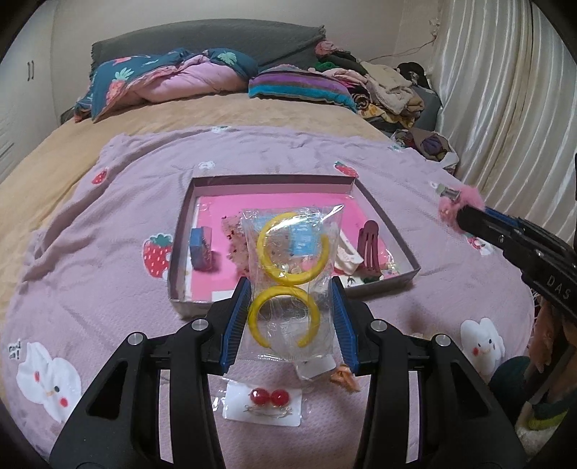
**Question:** Estimate how far from the lens the point at (447, 247) is. (in metres) Round it. Use a full sentence.
**Answer:** The point at (447, 247) is at a depth of 0.35 m.

**Question:** Estimate the distance between the camera and the point at (161, 184). (in metres) Round it. Use a full sentence.
**Answer:** The camera is separated from the point at (161, 184) by 0.36 m.

**Question:** Does the point at (301, 416) or the point at (233, 305) sit farther from the camera? Use a full sentence.
**Answer:** For the point at (301, 416) versus the point at (233, 305), the deeper object is the point at (301, 416).

**Question:** how far apart the point at (297, 177) and the point at (180, 303)
(in metres) Round it. Use a full sentence.
**Answer:** The straight-line distance between the point at (297, 177) and the point at (180, 303) is 0.29 m.

**Question:** Say whether the point at (297, 177) is located less than 0.5 m from the camera that shot this. Yes or no?
**Answer:** yes

